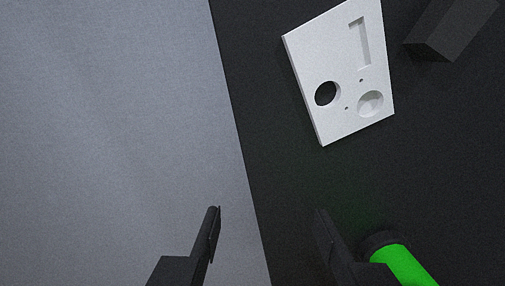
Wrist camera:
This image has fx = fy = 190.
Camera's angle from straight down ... 27°
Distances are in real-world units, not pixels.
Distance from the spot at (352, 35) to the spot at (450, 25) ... 8 centimeters
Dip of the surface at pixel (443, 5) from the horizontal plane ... 90°
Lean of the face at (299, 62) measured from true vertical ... 90°
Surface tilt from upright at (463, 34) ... 90°
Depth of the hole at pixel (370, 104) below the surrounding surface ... 1 centimeter
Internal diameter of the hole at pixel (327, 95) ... 3 centimeters
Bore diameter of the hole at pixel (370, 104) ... 3 centimeters
